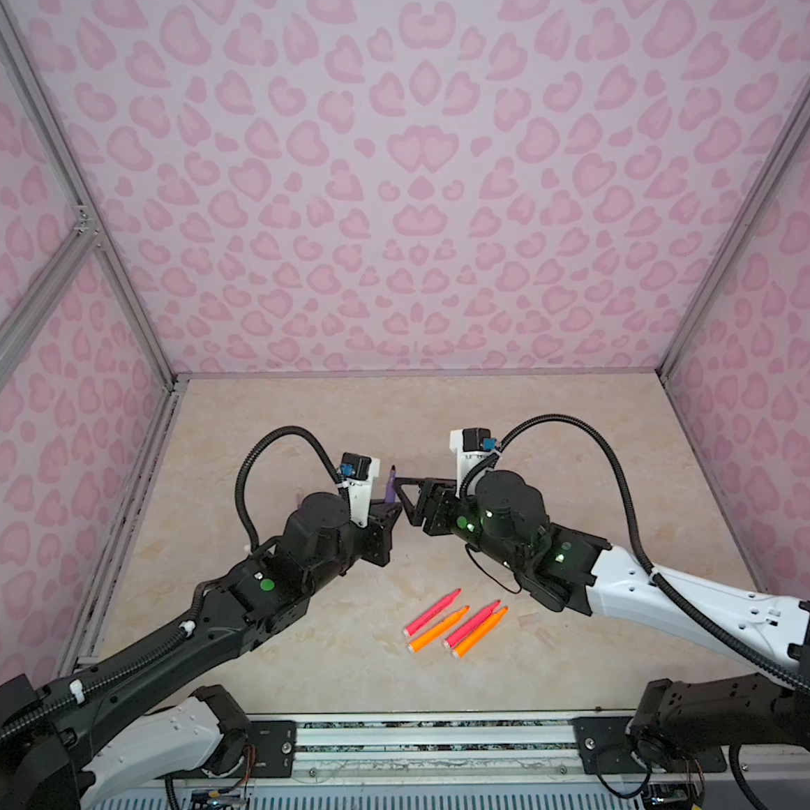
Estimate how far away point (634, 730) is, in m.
0.676
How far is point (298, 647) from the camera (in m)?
0.848
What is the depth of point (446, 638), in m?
0.845
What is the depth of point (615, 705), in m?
0.792
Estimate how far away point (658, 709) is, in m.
0.645
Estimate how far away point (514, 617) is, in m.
0.868
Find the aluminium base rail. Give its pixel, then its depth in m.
(365, 763), 0.739 m
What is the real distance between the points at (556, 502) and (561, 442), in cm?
14.7
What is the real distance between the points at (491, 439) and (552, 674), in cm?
42.2
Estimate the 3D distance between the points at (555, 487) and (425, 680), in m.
0.445
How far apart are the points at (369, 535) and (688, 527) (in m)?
0.663
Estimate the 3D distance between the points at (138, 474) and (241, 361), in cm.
33.9
